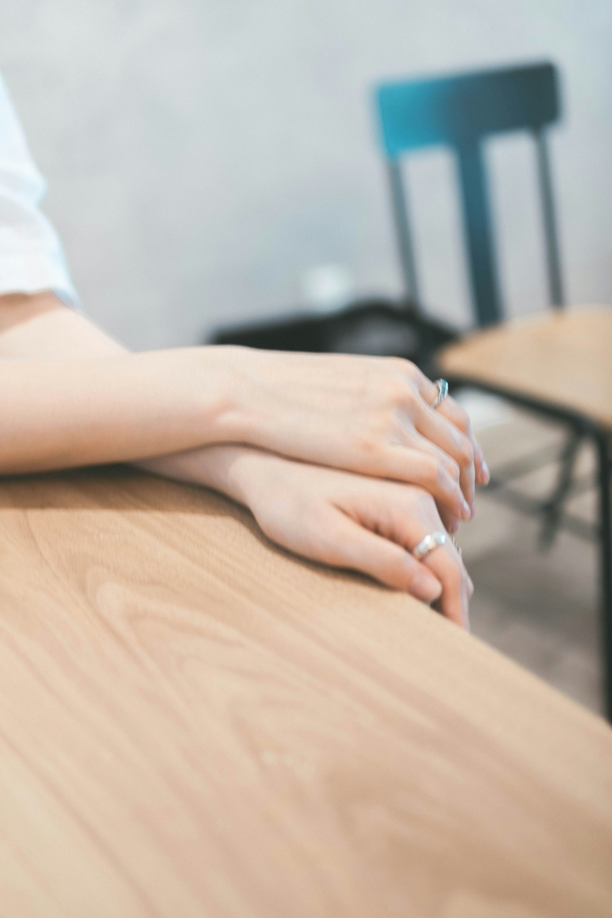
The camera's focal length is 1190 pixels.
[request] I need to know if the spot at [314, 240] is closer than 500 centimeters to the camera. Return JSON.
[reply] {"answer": true}
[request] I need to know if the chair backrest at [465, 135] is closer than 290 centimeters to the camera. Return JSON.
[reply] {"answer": true}
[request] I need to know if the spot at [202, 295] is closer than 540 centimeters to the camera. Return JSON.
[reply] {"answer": true}
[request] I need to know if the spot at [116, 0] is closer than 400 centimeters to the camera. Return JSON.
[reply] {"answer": true}
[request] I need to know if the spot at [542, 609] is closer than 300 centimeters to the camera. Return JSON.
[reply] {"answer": true}
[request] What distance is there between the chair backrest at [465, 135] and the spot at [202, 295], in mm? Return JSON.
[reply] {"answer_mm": 642}
